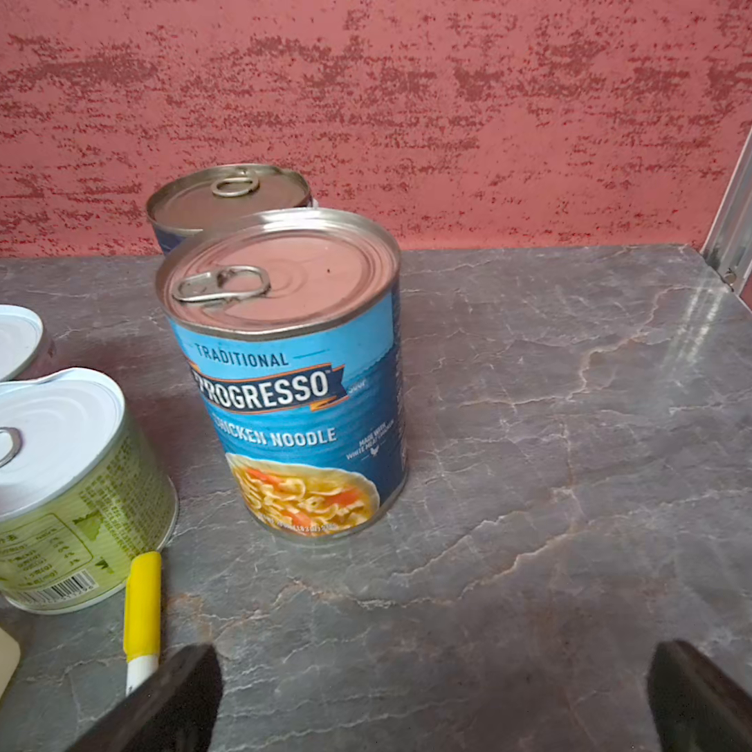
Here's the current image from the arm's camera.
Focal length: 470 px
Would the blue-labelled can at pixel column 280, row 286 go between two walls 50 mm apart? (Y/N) N
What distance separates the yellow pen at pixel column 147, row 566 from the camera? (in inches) 7.8
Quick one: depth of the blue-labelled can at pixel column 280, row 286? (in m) 0.163
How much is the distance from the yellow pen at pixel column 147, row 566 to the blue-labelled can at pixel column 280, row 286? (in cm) 12.9
